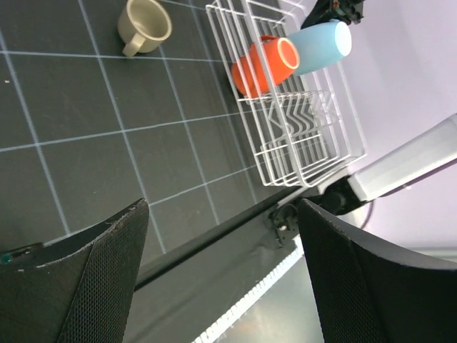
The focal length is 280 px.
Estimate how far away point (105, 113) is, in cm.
37.3
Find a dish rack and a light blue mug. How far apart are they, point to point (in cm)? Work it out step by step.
Dish rack: pixel (302, 138), depth ≈ 68.9 cm
Light blue mug: pixel (323, 43), depth ≈ 49.3 cm
Offset in the image plane ≈ 14.7 cm
Depth offset = 68.9 - 49.3 = 19.6 cm
Straight-line distance = √(offset in the image plane² + depth offset²) = √(14.7² + 19.6²) = 24.5 cm
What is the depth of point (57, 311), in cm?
6.9
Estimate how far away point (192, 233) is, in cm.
42.9
